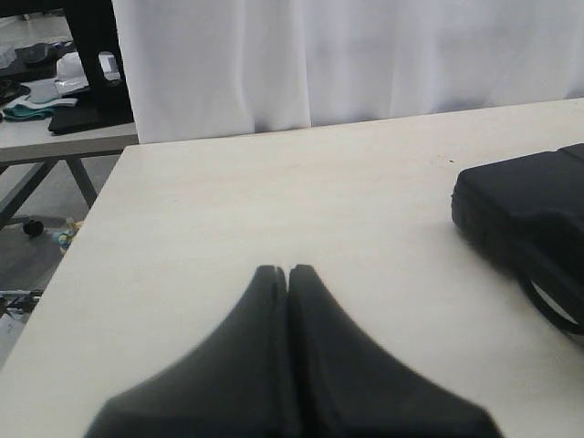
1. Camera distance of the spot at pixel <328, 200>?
about 20.0 inches
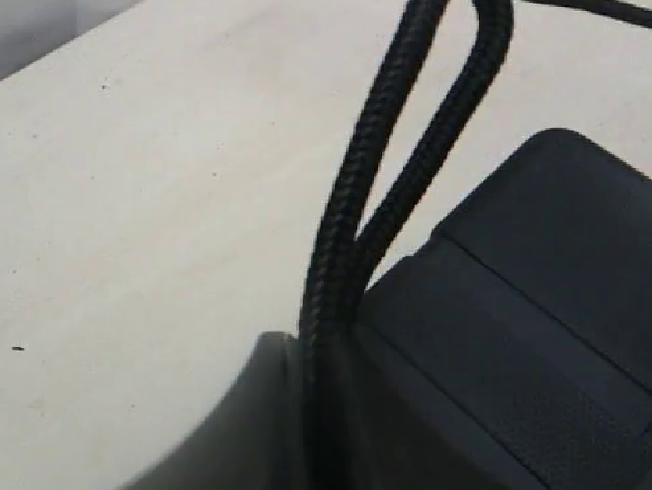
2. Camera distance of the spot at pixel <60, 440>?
about 9.9 inches
